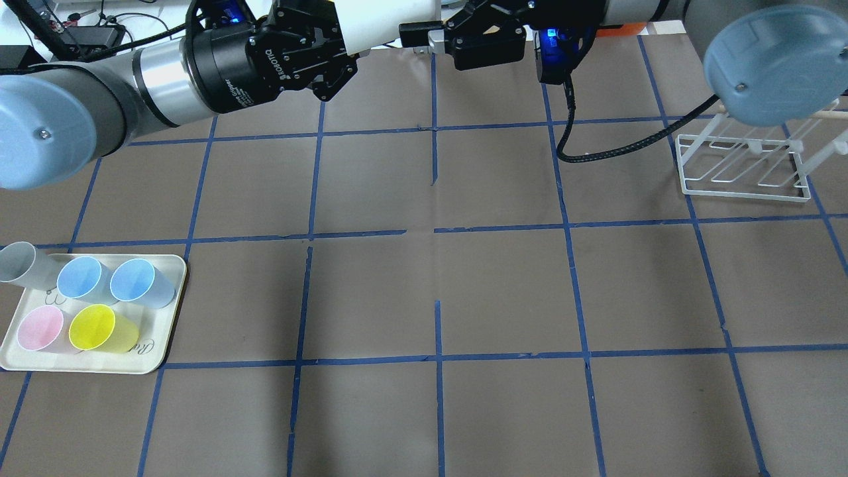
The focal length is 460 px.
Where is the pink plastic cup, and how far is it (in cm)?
(42, 328), 80.0 cm
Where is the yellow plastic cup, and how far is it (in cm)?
(95, 327), 80.7 cm
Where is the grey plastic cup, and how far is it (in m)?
(22, 264), 0.841 m
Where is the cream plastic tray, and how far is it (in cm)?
(103, 315), 79.6 cm
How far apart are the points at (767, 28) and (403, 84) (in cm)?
81.8
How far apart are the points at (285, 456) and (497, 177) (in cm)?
62.6
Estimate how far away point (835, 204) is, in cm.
86.5
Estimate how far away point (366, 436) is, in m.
0.740
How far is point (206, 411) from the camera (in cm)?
77.0
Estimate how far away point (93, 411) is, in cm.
77.6
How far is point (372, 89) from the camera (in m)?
1.036
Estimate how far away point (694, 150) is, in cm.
90.2
